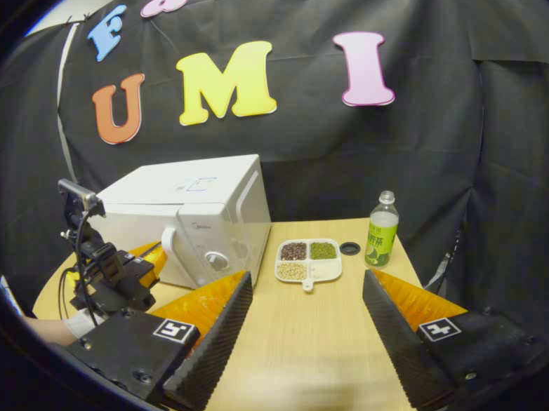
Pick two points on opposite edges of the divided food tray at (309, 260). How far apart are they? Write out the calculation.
Actual span ~ 16.4 cm
Edge pixels: (274, 264), (342, 264)
Apparent span = 342 - 274 = 68 px
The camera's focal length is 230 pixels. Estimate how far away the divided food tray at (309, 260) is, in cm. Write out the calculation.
Distance = focal length * actual span / apparent span = 230 * 16.4 / 68 = 55.5 cm
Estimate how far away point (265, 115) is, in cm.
68.4
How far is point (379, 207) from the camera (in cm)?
44.3
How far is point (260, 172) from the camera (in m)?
0.603
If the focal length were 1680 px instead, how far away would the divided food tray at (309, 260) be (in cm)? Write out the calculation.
Distance = focal length * actual span / apparent span = 1680 * 16.4 / 68 = 405.2 cm
